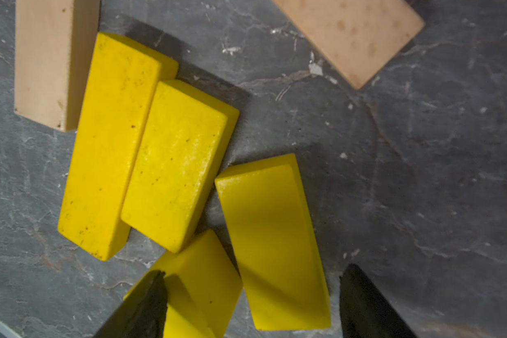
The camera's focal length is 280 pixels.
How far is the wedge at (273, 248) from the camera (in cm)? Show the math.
Actual size ≈ 3.1 cm
Endpoints: (236, 257), (315, 238)
Apparent size = √((315 − 236)² + (257 − 238)²) = 81 px
Depth = focal length × actual size ÷ apparent size = 280 × 3.1 ÷ 81 = 10.7 cm
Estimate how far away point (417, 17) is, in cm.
7.8
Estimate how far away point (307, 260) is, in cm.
10.0
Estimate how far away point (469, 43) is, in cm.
8.8
